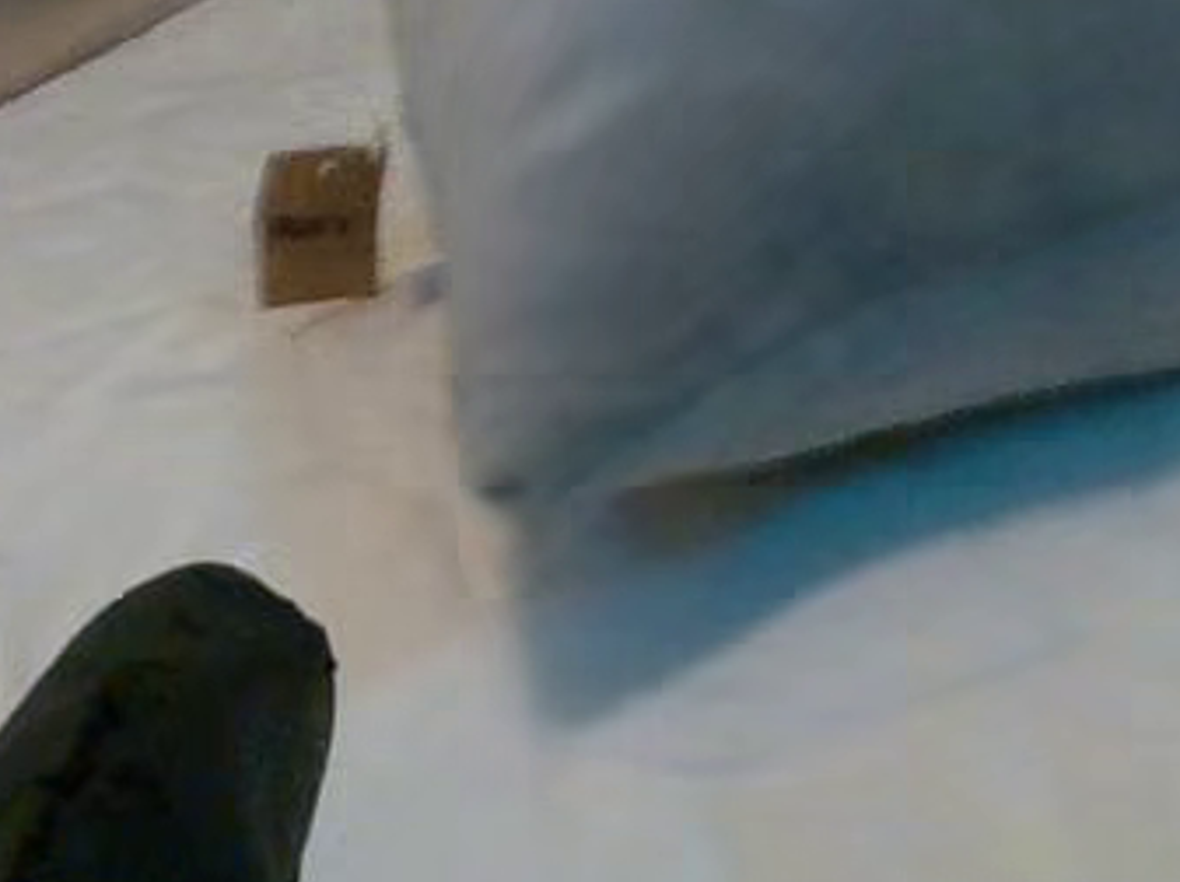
**Not the length, the width: how wide is the small brown tag at pixel (316, 222)? A rough figure will do.**
36 mm

**How much distance separates the camera from the small brown tag at pixel (316, 222)? A rough figure will do.**
435 mm

